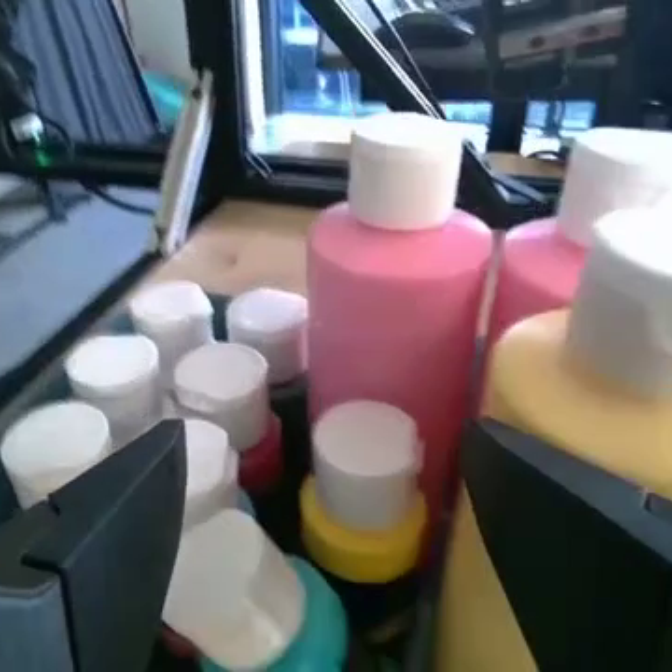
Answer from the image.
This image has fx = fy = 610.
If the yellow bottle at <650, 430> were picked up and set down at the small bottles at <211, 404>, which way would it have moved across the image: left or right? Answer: Left.
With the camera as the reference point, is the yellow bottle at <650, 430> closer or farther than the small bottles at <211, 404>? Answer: Closer.
